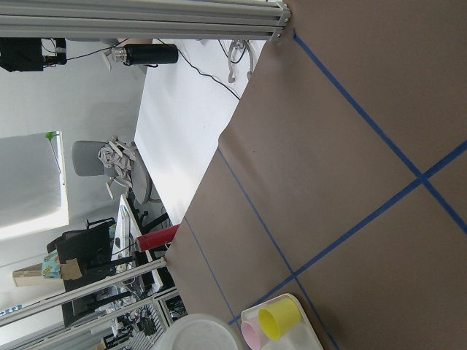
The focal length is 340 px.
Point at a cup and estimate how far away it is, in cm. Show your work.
Position in the image: (278, 317)
Opposite edges: (262, 328), (299, 309)
Size in pixels = √((299 − 262)² + (328 − 309)²) = 42 px
Physical size ≈ 9.6 cm
Distance from the camera = focal length × physical size ÷ size in pixels = 340 × 9.6 ÷ 42 = 77.7 cm
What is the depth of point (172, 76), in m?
1.31
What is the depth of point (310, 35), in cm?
60.8
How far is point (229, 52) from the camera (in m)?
0.97
